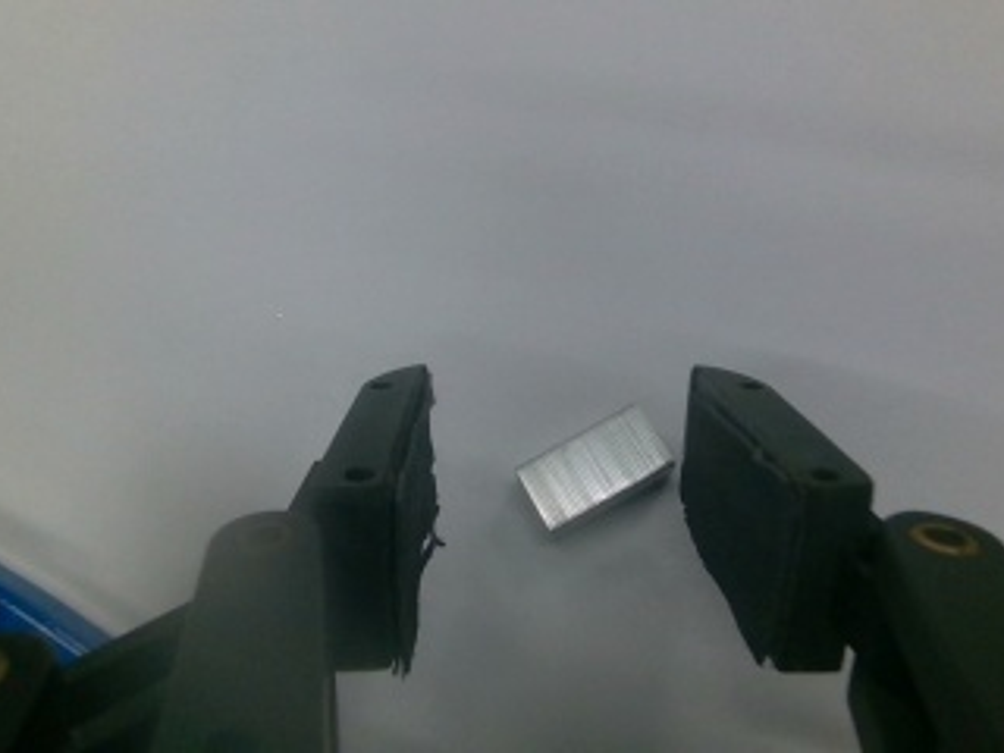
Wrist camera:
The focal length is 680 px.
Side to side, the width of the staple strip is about 12 millimeters.
